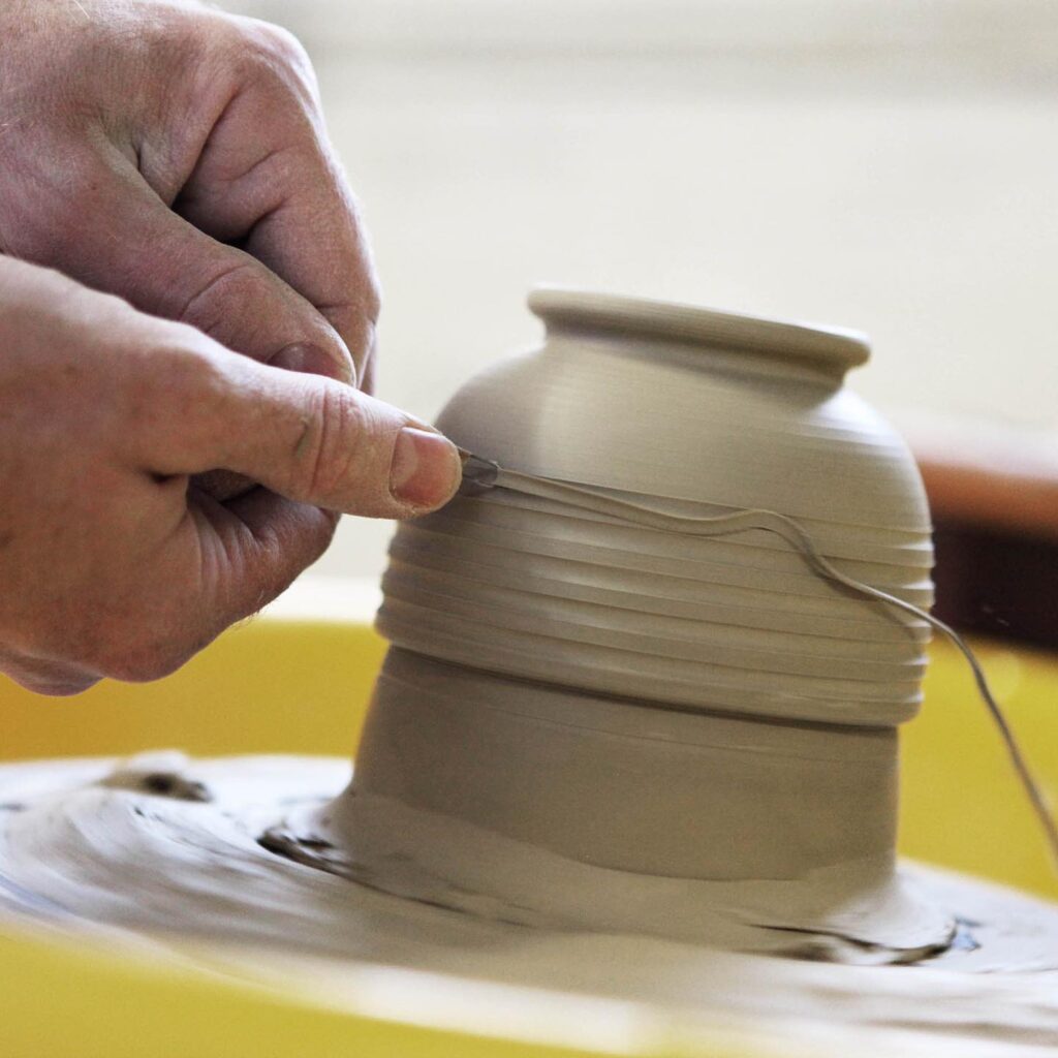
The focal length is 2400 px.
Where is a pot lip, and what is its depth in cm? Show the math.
Position in the image: (699, 324)
Endpoints: (528, 300), (868, 350)
Span in pixels = sqrt((868 - 528)^2 + (350 - 300)^2) = 344 px
Real span: about 6.9 cm
Distance = focal length * real span / span in pixels = 2400 * 6.9 / 344 = 48.1 cm
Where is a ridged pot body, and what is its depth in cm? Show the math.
Position in the image: (666, 583)
Endpoints: (400, 528), (929, 554)
Span in pixels = sqrt((929 - 400)^2 + (554 - 528)^2) = 530 px
Real span: about 10.5 cm
Distance = focal length * real span / span in pixels = 2400 * 10.5 / 530 = 47.5 cm
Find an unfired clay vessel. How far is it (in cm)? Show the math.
Position in the image: (658, 640)
Endpoints: (595, 925), (727, 316)
Span in pixels = sqrt((727 - 595)^2 + (925 - 316)^2) = 623 px
Real span: about 12.3 cm
Distance = focal length * real span / span in pixels = 2400 * 12.3 / 623 = 47.4 cm
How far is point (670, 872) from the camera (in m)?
0.467
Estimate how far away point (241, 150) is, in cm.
48.5
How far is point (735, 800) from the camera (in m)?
0.470
